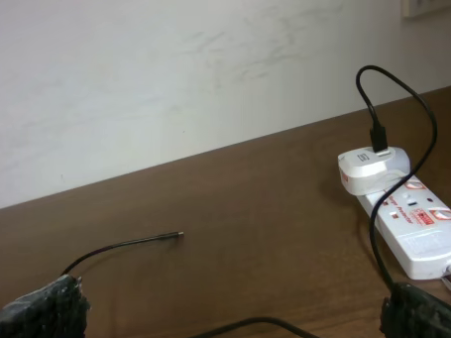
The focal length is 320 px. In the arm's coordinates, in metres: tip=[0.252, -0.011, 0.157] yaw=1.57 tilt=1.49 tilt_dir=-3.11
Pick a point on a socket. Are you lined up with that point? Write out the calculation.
Socket: pixel (418, 223)
Where the gripper would land if lowered straight down: below the picture
Offset right in the picture ≈ 0.132 m
Offset up in the picture ≈ 0.172 m
Picture right, in the arm's axes = (cos(yaw), sin(yaw)) = (cos(1.57), sin(1.57)) = (0.001, 1.000)
Picture up, in the arm's axes = (-sin(yaw), cos(yaw)) = (-1.000, 0.001)
Move = offset right × picture right + offset up × picture up = 0.132 × (0.001, 1.000) + 0.172 × (-1.000, 0.001) = (-0.172, 0.132) m
Target = tip + move = (0.252, -0.011) + (-0.172, 0.132) = (0.080, 0.121) m
Length of the move = √((-0.172)² + 0.132²) = 0.217 m
Lined up (within 0.02 m)? 0.217 ≥ 0.02, so no
